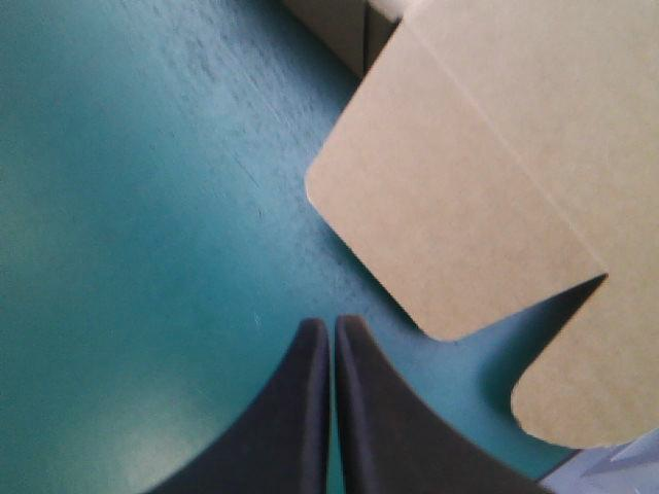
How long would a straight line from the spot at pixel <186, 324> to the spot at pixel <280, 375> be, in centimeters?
24.4 centimeters

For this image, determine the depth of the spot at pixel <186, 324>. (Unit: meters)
0.318 meters

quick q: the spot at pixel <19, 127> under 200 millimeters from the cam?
No

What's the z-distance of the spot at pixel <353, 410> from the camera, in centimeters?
7.9 centimeters

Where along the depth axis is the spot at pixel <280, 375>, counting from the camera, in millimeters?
90 millimeters

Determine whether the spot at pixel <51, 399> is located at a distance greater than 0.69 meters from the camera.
No

